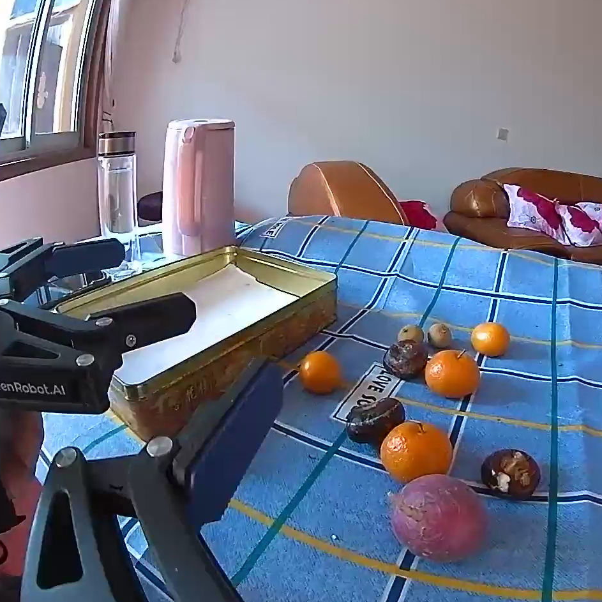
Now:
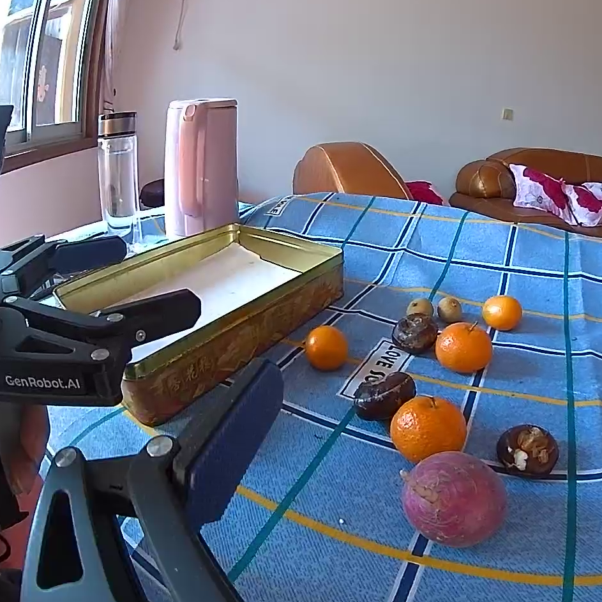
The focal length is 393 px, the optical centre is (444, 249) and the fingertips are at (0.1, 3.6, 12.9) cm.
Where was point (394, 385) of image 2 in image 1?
[384, 411]
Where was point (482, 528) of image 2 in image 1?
[466, 546]
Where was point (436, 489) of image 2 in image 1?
[422, 509]
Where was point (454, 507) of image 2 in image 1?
[439, 526]
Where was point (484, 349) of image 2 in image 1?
[472, 375]
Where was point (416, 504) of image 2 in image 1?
[403, 522]
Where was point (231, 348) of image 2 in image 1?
[229, 370]
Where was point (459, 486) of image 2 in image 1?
[443, 507]
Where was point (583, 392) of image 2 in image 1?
[567, 417]
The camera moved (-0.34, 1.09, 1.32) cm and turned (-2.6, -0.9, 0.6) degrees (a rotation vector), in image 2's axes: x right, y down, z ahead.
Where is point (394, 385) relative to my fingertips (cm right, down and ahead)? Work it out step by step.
Match in image 1: (384, 411)
Lens distortion: too large to triangulate
Depth: about 24.4 cm
Right of the camera: about -3.3 cm
Down from the camera: about 8.9 cm
From the fingertips = (right, down, depth) - fingertips = (-3.3, 8.9, 24.4) - (0.1, 3.6, 12.9) = (-3.4, 5.3, 11.5) cm
Is that point where the fingertips would close? no
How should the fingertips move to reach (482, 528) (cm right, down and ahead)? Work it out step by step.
Match in image 1: (466, 546)
Lens distortion: too large to triangulate
Depth: about 14.9 cm
Right of the camera: about 1.8 cm
Down from the camera: about 13.1 cm
From the fingertips = (right, down, depth) - fingertips = (1.8, 13.1, 14.9) - (0.1, 3.6, 12.9) = (1.7, 9.5, 2.0) cm
Is that point where the fingertips would close? no
